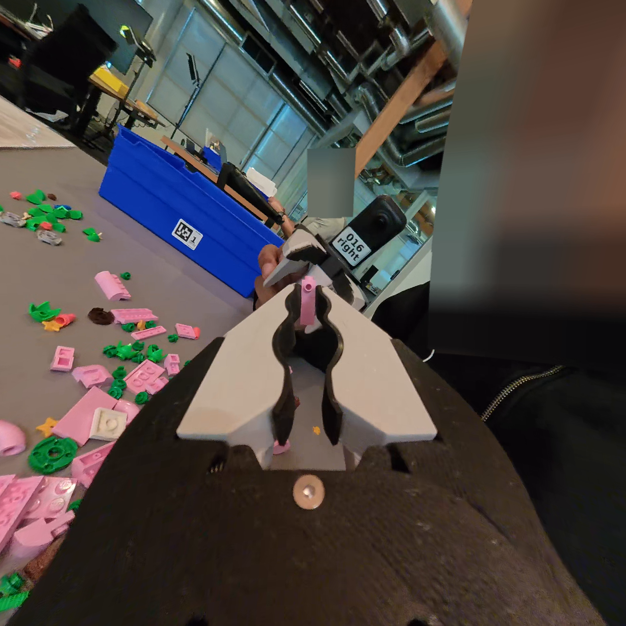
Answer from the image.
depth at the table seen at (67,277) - 21.9 centimeters
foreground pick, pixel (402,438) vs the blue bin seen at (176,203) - Pixel (402,438)
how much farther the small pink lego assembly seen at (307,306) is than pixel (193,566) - 10.2 centimeters
